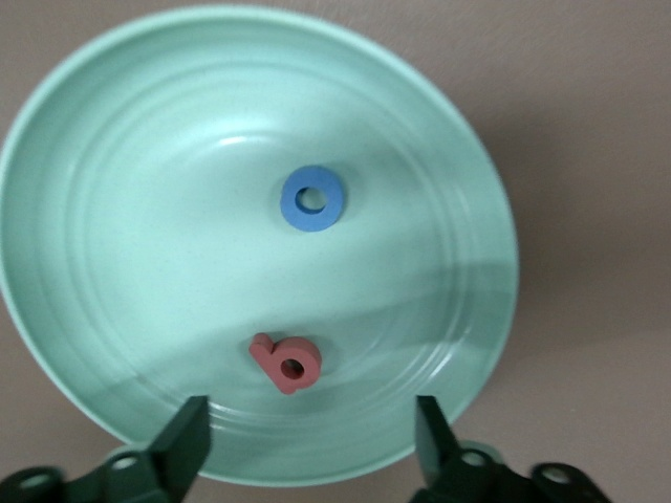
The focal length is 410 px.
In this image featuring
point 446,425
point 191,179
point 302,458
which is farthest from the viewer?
point 302,458

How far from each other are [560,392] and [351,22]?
0.617 feet

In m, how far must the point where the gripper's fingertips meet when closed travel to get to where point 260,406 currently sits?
0.040

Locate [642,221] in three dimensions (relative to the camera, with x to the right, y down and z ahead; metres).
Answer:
(0.123, -0.014, 0.163)

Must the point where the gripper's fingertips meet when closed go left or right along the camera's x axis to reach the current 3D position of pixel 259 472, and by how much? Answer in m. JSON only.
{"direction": "left", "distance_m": 0.027}

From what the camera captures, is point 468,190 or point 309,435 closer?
point 468,190

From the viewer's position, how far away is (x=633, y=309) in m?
0.178

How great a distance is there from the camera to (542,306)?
17.9 centimetres

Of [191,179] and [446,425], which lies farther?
[191,179]

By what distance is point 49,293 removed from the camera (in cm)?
16.4

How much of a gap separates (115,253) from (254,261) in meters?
0.057

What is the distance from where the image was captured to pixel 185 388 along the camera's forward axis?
19.0 centimetres

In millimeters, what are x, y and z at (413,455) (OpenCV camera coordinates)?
(39, 105, 213)

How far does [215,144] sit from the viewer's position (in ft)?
0.493

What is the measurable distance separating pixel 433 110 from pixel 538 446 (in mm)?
181

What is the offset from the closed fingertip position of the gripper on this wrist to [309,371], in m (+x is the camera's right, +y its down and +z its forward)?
(-0.003, -0.011, 0.017)

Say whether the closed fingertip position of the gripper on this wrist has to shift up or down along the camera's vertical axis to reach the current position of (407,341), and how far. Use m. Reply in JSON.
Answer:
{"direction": "up", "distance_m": 0.025}

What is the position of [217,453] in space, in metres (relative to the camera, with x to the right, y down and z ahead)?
(-0.057, 0.094, 0.191)

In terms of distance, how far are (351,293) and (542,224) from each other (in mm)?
83

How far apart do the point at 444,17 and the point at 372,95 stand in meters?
0.039

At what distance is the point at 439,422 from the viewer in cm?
13.1

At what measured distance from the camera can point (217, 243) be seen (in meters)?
0.166

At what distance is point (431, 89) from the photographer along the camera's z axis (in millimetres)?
123

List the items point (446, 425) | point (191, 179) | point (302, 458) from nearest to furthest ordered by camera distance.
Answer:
point (446, 425), point (191, 179), point (302, 458)

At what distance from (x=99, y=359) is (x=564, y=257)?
0.205 metres

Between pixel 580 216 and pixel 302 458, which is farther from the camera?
pixel 302 458

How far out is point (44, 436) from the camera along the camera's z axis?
21.9 cm
